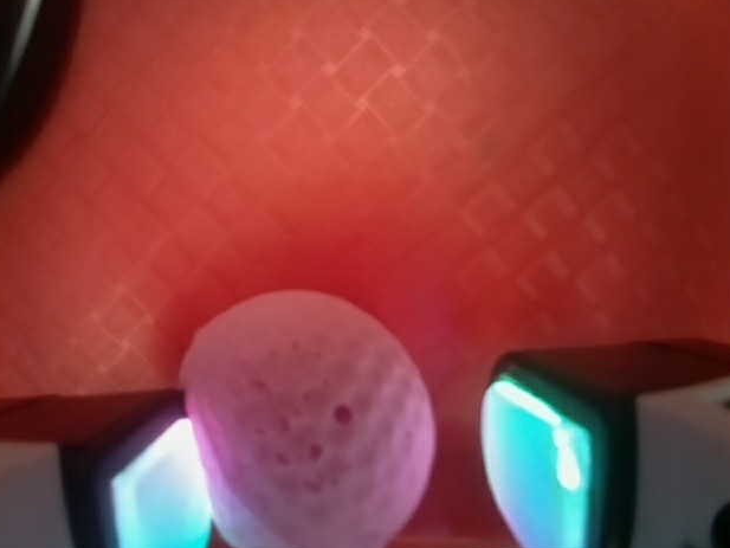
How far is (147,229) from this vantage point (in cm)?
8.9

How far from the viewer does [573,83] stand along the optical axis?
0.276 ft

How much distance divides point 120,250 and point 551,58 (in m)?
0.108

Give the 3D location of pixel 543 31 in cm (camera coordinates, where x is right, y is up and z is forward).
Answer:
(3.9, 5.3, 8.2)

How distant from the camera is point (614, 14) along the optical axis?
3.20 inches

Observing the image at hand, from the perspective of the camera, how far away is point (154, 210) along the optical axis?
8.8 cm

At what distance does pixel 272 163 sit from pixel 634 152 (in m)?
0.082

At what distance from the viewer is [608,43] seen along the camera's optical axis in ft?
0.271

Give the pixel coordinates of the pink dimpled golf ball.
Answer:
(310, 418)

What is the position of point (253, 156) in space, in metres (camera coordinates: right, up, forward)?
(-0.025, 0.027, 0.087)

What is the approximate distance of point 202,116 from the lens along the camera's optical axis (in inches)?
3.37

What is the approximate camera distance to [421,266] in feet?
0.298

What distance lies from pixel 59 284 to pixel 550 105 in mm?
124

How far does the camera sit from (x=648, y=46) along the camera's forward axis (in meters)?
0.082
